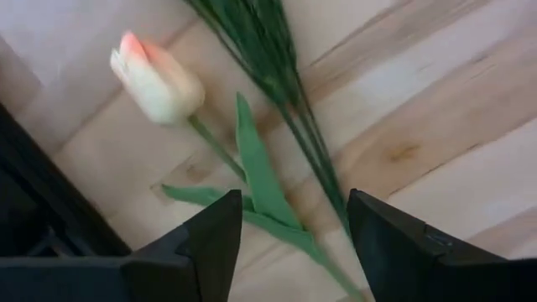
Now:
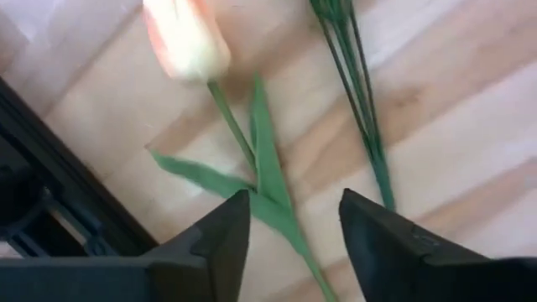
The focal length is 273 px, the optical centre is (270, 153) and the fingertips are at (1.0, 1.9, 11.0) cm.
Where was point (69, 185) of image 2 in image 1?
[71, 221]
